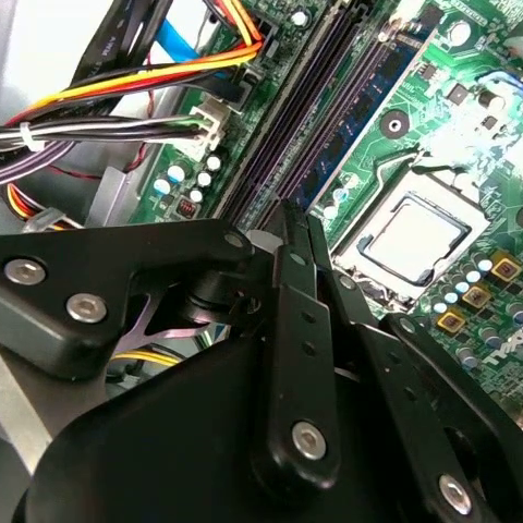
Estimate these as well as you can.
- the processor socket seen at [422, 223] physical width: 0.055 m
